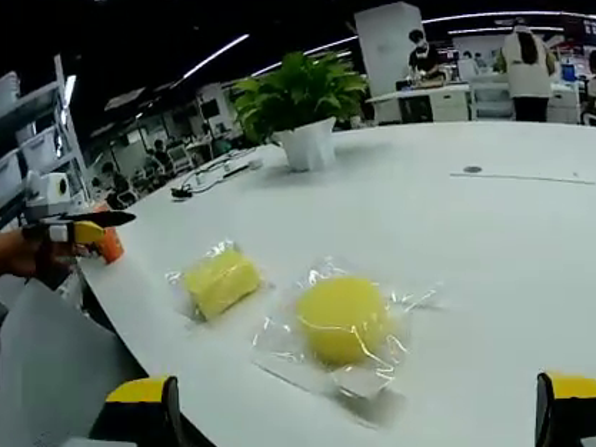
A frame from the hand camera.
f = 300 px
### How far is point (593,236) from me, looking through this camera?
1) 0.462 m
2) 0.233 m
2)

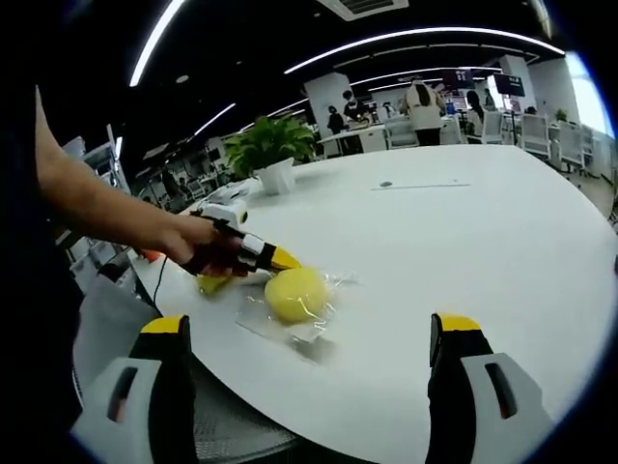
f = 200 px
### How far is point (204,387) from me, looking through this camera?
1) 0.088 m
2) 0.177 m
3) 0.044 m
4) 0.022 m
2)

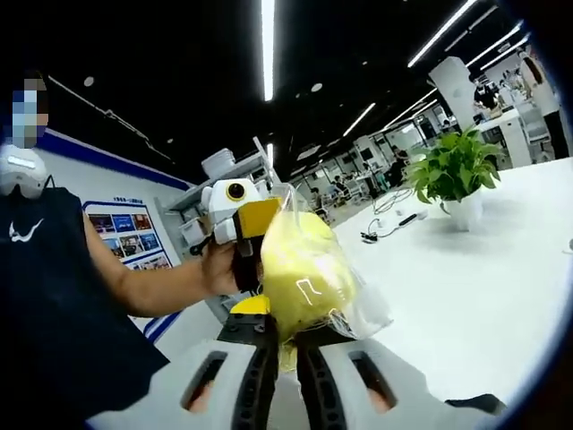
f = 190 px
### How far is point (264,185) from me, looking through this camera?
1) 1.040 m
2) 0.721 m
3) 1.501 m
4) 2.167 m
4)

